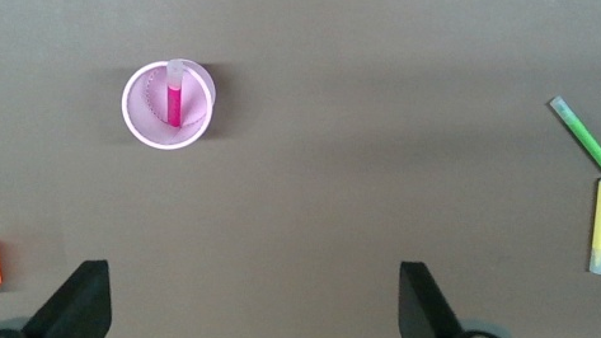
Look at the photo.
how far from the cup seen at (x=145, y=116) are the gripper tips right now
41.2 cm
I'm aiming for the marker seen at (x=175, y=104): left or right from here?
left
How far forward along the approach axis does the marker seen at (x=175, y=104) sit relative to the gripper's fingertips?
37.7 cm
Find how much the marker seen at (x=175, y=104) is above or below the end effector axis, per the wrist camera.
3.0 cm up
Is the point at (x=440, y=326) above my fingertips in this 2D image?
no
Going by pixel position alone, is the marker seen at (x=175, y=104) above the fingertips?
yes
